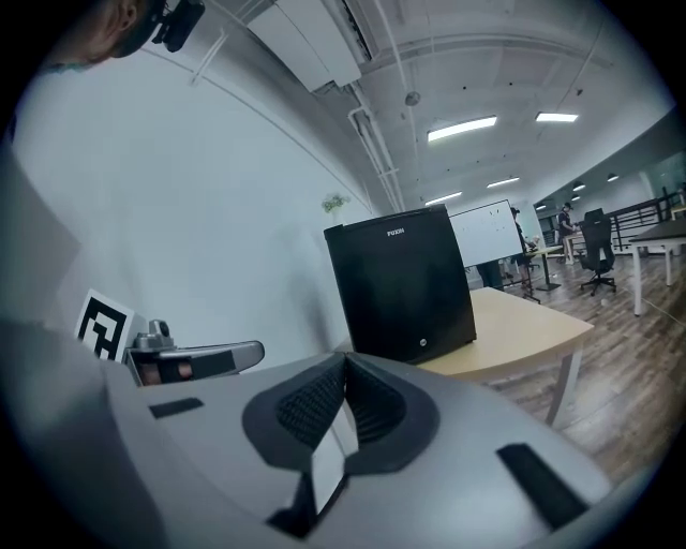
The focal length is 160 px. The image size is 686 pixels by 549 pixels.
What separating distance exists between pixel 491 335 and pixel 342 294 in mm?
566

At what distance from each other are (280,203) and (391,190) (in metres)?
3.209

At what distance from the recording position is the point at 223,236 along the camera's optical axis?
444mm

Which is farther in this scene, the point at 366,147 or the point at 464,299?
the point at 366,147

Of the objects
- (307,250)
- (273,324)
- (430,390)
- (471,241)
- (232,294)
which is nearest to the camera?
(430,390)

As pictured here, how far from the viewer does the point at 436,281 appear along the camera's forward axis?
0.454 metres

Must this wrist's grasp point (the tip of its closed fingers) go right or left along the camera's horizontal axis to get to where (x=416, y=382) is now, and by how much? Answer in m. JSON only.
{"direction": "right", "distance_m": 0.040}

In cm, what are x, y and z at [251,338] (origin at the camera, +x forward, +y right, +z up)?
(44.6, -29.9, -20.2)

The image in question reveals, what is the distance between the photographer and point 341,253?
0.474 m

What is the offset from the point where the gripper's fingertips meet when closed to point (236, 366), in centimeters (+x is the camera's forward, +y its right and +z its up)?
(1.9, -9.9, -3.5)

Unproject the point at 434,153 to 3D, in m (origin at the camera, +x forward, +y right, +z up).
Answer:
(3.115, 2.143, 2.930)

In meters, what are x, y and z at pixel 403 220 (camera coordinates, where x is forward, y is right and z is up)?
(0.464, 0.173, 0.164)

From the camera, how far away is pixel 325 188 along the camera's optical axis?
1255 mm

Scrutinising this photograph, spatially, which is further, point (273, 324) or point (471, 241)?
point (471, 241)

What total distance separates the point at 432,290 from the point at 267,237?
25.04 inches

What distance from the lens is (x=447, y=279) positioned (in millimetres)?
453

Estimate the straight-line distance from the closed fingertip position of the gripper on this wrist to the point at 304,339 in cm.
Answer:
61.1

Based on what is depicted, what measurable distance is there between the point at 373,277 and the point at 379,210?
3746mm

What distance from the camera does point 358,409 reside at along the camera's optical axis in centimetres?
9.4

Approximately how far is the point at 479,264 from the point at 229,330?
3.220m

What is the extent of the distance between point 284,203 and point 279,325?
590 millimetres

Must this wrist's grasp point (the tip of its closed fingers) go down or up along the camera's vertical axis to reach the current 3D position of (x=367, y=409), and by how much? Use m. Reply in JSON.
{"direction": "down", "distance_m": 0.033}

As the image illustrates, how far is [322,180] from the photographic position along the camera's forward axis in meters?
1.246

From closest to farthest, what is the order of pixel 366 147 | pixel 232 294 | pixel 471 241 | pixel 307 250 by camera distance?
1. pixel 232 294
2. pixel 307 250
3. pixel 366 147
4. pixel 471 241

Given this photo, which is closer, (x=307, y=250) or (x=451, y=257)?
(x=451, y=257)

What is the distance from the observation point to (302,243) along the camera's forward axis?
2.672 ft

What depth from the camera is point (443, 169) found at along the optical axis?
3816mm
